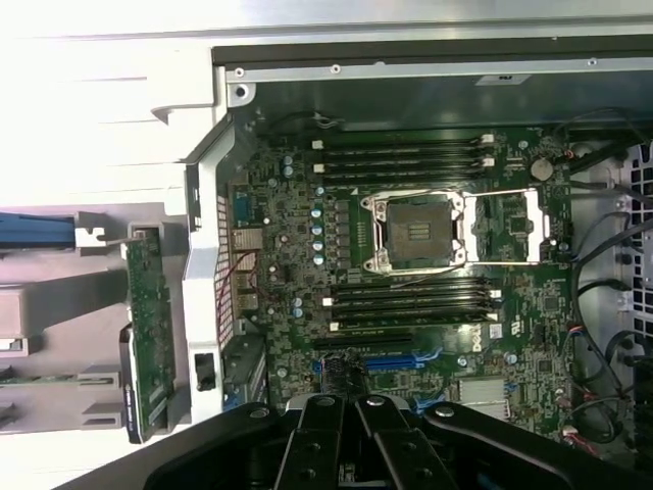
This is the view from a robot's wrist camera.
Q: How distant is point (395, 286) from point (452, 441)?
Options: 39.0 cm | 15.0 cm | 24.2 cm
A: 24.2 cm
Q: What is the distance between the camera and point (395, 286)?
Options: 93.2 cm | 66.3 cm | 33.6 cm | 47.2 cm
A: 33.6 cm
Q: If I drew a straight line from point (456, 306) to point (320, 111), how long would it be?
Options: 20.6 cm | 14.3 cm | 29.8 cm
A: 20.6 cm
